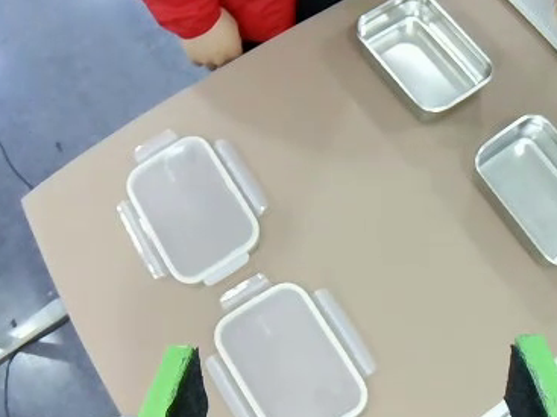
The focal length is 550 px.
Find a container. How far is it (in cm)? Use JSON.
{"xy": [419, 49], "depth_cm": 78.8}
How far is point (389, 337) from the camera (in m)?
0.659
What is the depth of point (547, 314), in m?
0.669
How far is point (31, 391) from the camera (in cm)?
145.3
